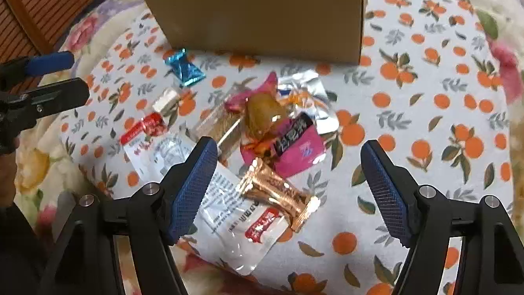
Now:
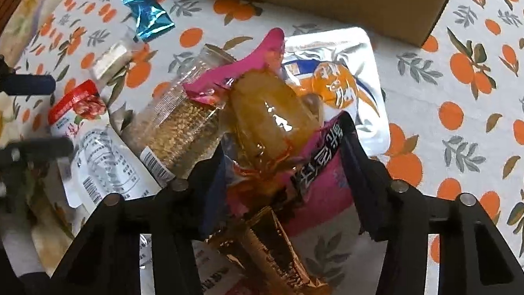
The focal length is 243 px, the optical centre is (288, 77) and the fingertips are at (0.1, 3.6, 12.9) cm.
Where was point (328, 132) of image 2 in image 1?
[295, 122]
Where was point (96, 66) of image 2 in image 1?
[155, 104]
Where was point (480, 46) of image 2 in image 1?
[405, 54]
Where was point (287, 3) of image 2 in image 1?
[274, 53]
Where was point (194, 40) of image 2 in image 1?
[221, 83]
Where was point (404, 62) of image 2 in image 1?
[348, 76]
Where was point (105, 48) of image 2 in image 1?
[157, 94]
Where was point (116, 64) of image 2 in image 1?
[170, 103]
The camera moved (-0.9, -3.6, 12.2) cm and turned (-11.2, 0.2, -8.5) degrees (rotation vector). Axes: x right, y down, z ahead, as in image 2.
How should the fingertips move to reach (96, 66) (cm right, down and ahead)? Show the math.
Same point in image 1: (155, 104)
Lens distortion: too large to triangulate
Depth by eye ≈ 16.5 cm
Right of the camera ≈ -17.0 cm
Down from the camera ≈ -1.0 cm
From the fingertips = (right, down, depth) − fingertips = (-17.0, -1.0, 16.5) − (0.1, 3.6, 12.9) = (-17.1, -4.6, 3.6) cm
Is that point where the fingertips would close? no
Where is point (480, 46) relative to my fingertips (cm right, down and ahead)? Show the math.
Same point in image 1: (405, 54)
Lens distortion: too large to triangulate
Depth by eye ≈ 16.3 cm
Right of the camera ≈ 16.9 cm
Down from the camera ≈ -2.7 cm
From the fingertips = (right, down, depth) − fingertips = (16.9, -2.7, 16.3) − (0.1, 3.6, 12.9) = (16.8, -6.3, 3.4) cm
Is that point where the fingertips would close? no
